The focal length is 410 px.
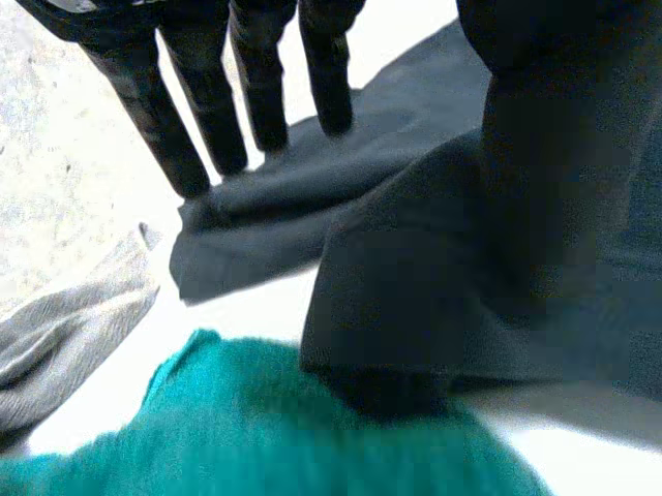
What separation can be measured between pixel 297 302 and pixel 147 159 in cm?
41.4

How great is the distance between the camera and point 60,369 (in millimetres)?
278

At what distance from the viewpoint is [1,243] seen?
49.4cm

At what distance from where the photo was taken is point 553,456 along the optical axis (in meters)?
0.128

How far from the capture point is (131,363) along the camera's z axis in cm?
27.4

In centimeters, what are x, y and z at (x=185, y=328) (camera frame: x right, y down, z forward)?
(-10.1, 5.3, 28.0)

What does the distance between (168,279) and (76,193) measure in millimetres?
285

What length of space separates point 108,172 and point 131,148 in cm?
4.4

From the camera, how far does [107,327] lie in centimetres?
30.0

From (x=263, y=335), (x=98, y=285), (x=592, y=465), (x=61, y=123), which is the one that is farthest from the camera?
(x=61, y=123)

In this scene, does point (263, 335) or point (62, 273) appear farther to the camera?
point (62, 273)

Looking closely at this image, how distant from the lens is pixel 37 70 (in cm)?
46.6

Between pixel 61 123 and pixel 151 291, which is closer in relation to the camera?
pixel 151 291

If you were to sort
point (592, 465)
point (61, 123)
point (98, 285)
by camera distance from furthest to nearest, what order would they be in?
point (61, 123) → point (98, 285) → point (592, 465)

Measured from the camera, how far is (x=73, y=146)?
0.506 metres

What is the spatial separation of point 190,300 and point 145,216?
30.9cm

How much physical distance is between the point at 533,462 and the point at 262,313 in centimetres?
17.1

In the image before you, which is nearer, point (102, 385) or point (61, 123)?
point (102, 385)

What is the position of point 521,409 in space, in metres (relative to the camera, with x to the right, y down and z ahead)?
(0.063, 0.052, 0.133)

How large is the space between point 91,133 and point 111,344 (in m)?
0.341

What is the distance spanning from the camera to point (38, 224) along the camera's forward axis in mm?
509

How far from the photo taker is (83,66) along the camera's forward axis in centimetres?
48.8

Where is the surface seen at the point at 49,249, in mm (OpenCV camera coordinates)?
(-367, -2, 522)
